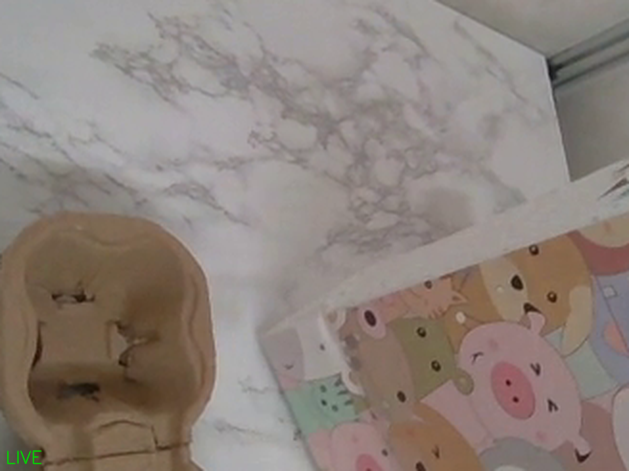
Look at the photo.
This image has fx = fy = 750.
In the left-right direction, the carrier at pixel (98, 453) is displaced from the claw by 9.2 cm to the left.
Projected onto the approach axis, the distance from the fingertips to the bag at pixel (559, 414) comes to 17.5 cm.
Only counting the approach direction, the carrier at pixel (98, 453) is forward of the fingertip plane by 15.3 cm.
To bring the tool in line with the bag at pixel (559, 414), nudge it right.
